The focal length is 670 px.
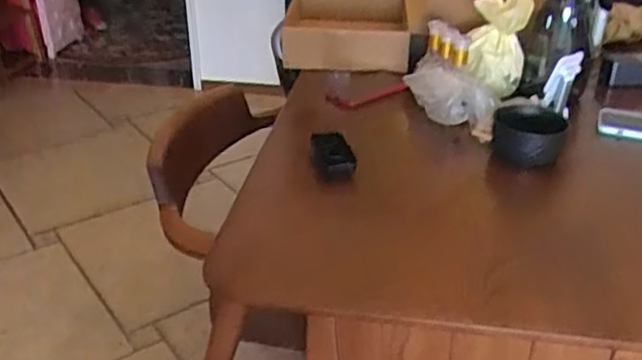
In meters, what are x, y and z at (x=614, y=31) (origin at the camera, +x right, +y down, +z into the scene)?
(0.659, -0.335, 1.501)

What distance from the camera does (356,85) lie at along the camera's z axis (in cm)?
129.5

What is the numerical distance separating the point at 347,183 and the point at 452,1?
1.791 ft

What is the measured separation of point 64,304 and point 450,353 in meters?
1.217

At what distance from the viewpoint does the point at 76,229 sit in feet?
6.288

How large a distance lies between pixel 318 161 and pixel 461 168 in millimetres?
265

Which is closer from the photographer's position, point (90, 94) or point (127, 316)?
point (127, 316)

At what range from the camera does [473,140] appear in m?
1.082

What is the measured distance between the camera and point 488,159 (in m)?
1.056

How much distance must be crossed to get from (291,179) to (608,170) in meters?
0.751

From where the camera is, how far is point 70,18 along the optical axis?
2.320 metres

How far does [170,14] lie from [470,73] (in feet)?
5.329

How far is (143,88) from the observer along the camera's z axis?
8.267 feet

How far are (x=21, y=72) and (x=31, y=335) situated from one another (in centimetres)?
111.7

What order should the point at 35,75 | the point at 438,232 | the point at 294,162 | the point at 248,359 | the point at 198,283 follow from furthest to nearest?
the point at 35,75 → the point at 198,283 → the point at 248,359 → the point at 438,232 → the point at 294,162

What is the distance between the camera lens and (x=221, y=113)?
119.9 cm

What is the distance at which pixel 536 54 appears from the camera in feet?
4.015

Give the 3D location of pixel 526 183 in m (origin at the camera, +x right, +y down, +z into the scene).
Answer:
(0.317, 0.005, 1.033)

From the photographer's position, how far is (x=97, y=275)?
1816mm

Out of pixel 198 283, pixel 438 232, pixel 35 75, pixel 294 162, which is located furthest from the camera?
pixel 35 75

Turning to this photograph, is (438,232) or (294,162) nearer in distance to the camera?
(294,162)

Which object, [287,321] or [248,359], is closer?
[287,321]

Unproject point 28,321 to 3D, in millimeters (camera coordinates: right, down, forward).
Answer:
(-741, 359, 1708)
